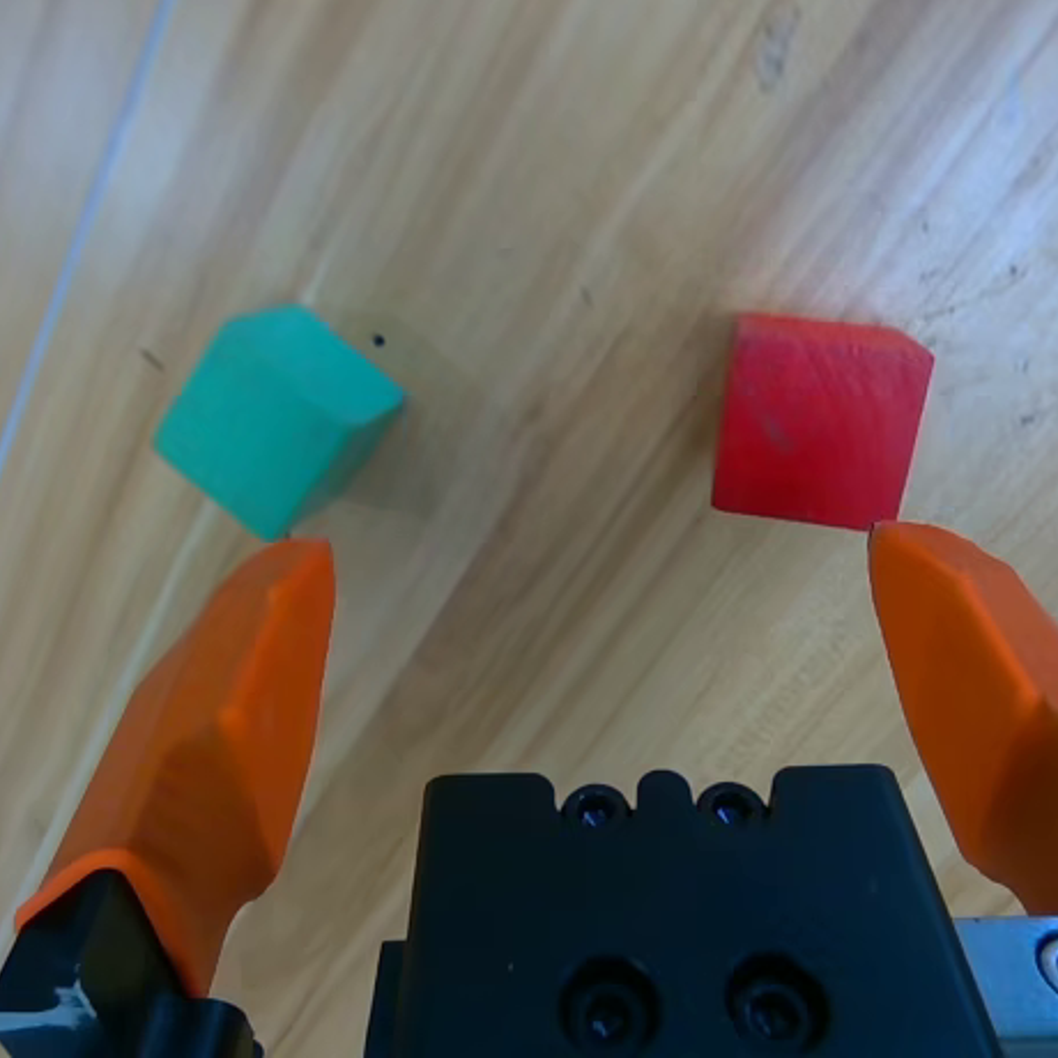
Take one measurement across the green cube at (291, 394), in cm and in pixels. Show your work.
Real span ≈ 5.5 cm
Endpoints: (207, 496), (339, 337)
Apparent span = √((339 - 207)² + (496 - 337)²) = 207 px
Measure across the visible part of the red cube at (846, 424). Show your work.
Real span ≈ 4.0 cm
Endpoints: (723, 407), (916, 434)
Apparent span = √((916 - 723)² + (434 - 407)²) = 195 px
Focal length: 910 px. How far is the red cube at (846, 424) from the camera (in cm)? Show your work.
Distance = focal length · real span / apparent span = 910 · 4.0 / 195 = 18.7 cm
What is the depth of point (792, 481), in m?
0.196
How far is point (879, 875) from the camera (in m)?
0.073
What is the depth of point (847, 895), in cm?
7.2
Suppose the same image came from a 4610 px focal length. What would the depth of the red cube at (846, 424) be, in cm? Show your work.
Distance = focal length · real span / apparent span = 4610 · 4.0 / 195 = 94.6 cm
